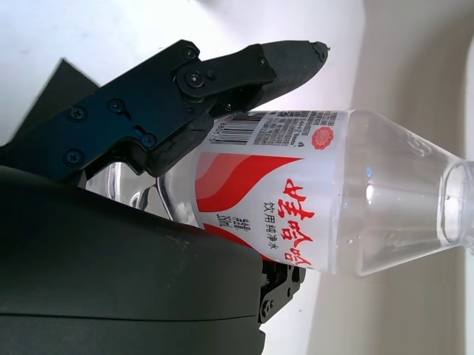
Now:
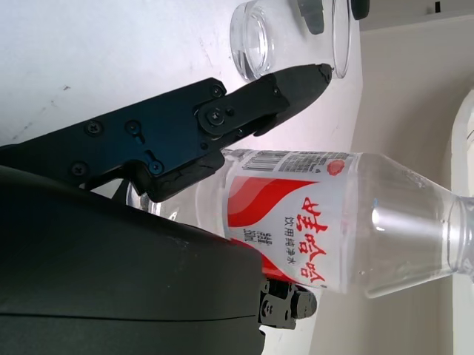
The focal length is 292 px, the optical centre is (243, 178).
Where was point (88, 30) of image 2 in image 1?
out of view
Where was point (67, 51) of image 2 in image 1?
out of view
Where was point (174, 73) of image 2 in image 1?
out of view
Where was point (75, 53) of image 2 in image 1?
out of view
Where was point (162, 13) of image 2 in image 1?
out of view
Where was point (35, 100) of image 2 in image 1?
out of view
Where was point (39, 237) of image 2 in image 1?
on the gripper
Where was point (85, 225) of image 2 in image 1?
on the gripper
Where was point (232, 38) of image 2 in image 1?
out of view
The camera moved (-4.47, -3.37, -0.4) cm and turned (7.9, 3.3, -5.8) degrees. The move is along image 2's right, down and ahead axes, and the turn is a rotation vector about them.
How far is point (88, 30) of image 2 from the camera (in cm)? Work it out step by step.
Same point in image 1: out of view, so can't triangulate
Depth ~ 12.9 cm
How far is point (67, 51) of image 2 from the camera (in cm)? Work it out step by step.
Same point in image 1: out of view, so can't triangulate
Depth ~ 12.2 cm
